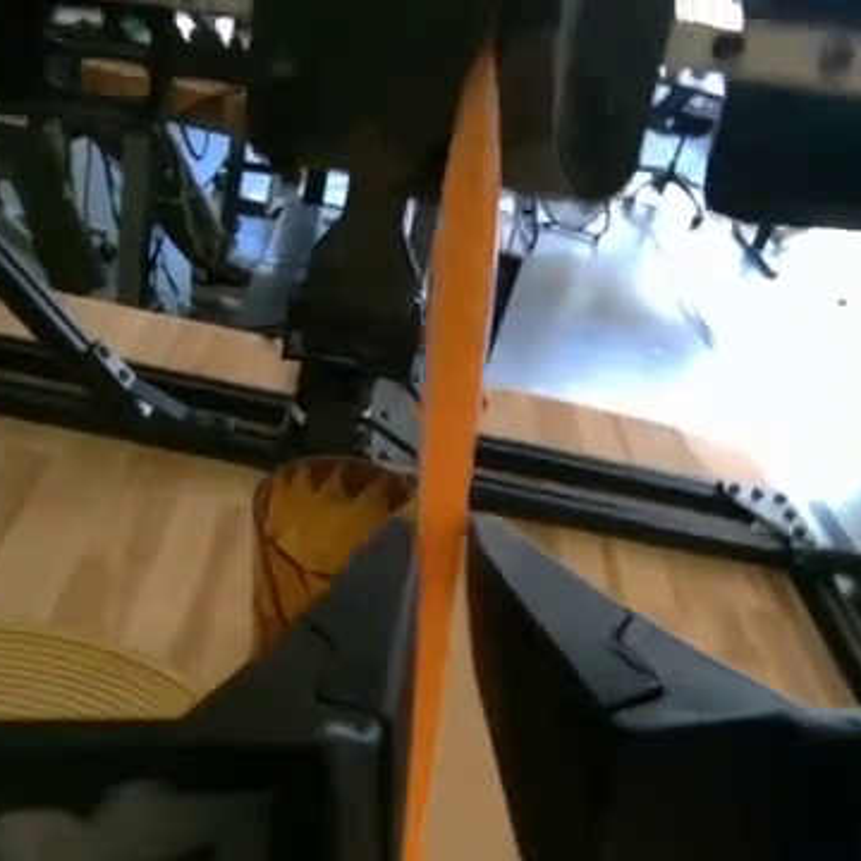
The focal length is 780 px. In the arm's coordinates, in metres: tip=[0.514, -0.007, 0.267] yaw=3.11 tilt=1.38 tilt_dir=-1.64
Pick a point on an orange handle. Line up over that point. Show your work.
Orange handle: at (443, 493)
Where the gripper would land: (459, 558)
Offset right in the image ≈ -0.003 m
Offset up in the image ≈ 0.005 m
Image right, in the arm's axes = (cos(yaw), sin(yaw)) = (cos(3.11), sin(3.11)) = (-1.000, 0.032)
Image up, in the arm's axes = (-sin(yaw), cos(yaw)) = (-0.032, -1.000)
Move = offset right * image right + offset up * image up = -0.003 * (-1.000, 0.032) + 0.005 * (-0.032, -1.000) = (0.003, -0.005) m
Goal = tip + move = (0.514, -0.007) + (0.003, -0.005) = (0.517, -0.012) m
Distance to move = sqrt(0.003^2 + (-0.005)^2) = 0.006 m
Lined up before moving (within 0.02 m)? 0.006 < 0.02, so yes
